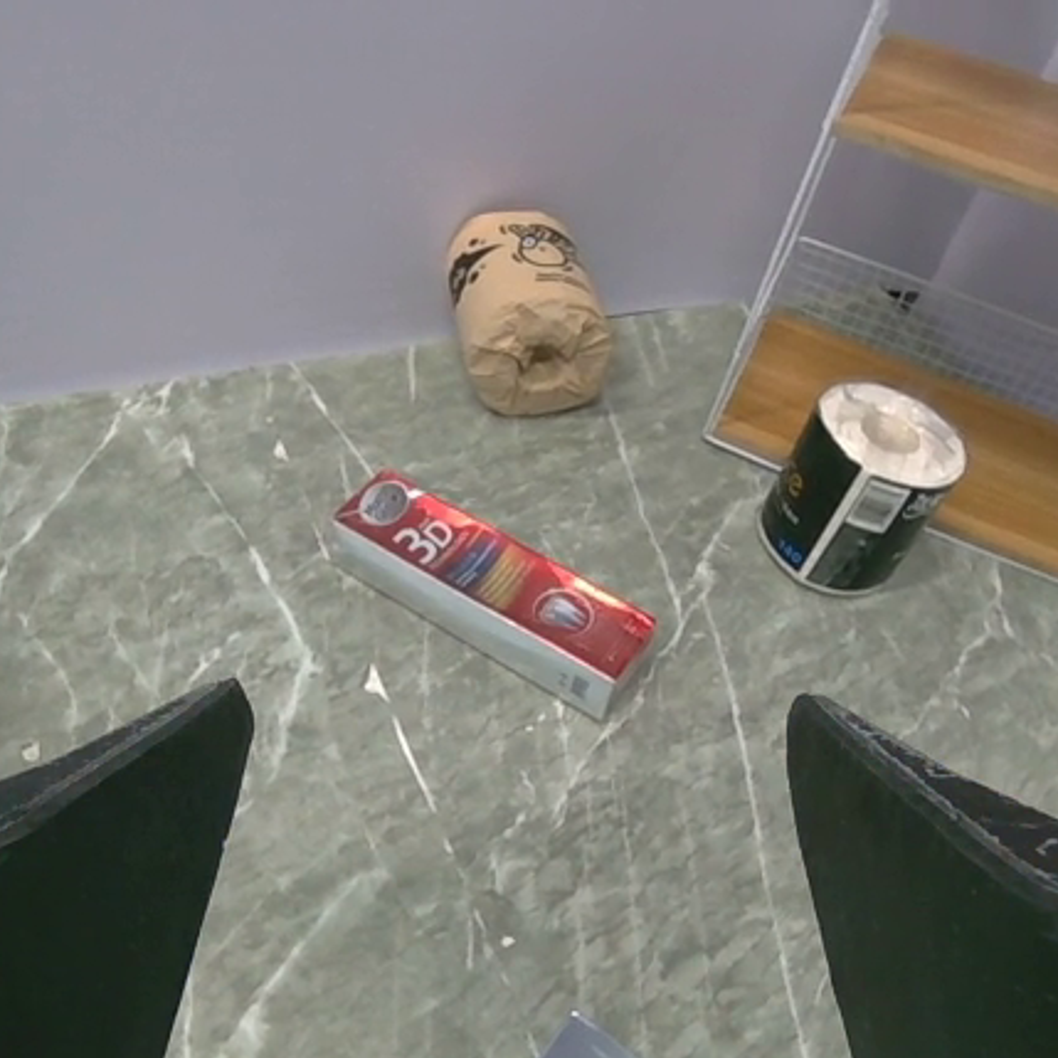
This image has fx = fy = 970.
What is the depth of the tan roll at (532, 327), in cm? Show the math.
Actual size ≈ 14.1 cm
Endpoints: (509, 214), (550, 409)
Size in the image = sqrt((550 - 509)^2 + (409 - 214)^2) = 199 px
Depth = focal length * actual size / size in the image = 970 * 14.1 / 199 = 68.7 cm
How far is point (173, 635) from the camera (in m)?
0.542
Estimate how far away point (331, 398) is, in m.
0.687
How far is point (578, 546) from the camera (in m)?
0.639
